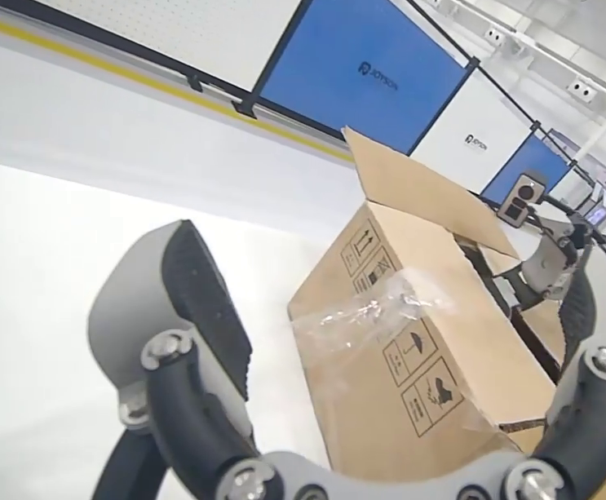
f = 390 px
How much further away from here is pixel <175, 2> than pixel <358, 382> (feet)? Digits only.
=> 5.5
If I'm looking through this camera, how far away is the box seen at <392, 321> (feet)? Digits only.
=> 1.0
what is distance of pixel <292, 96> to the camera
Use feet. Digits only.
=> 8.4
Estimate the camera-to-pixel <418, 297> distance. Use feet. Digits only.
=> 0.9
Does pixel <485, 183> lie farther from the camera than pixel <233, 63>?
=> Yes.
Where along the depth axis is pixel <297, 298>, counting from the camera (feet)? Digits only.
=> 1.5
